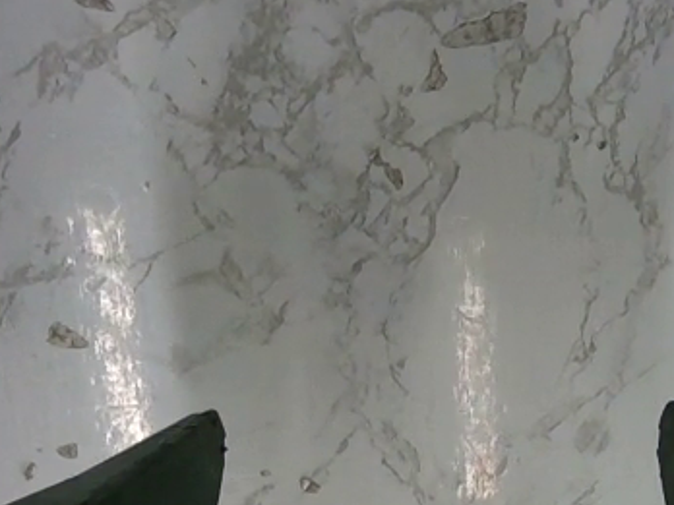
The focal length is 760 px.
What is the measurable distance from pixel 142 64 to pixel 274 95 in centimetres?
3.5

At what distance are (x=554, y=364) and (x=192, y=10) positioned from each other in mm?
149

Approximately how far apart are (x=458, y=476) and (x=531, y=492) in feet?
0.089

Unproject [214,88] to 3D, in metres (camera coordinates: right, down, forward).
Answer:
(-0.033, -0.044, 0.219)

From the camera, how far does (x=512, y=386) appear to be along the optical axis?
9.37 inches

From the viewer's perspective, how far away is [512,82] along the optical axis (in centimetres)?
22.7

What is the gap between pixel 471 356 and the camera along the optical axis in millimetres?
235

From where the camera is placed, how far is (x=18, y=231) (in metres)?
0.219

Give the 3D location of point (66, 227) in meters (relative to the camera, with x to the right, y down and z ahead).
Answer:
(-0.072, -0.006, 0.220)

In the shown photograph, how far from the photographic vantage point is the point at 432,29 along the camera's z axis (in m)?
0.223

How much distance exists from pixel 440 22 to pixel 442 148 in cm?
3.5

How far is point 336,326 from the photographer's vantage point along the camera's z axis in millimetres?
230

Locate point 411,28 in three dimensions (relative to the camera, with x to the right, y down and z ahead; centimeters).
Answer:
(2.2, -6.3, 22.2)

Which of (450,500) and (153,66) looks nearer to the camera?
(153,66)

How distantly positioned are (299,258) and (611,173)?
0.100m

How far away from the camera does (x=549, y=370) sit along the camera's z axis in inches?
9.39

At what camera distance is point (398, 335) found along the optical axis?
232mm

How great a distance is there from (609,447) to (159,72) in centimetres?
18.1

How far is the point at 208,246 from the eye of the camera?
0.735 ft
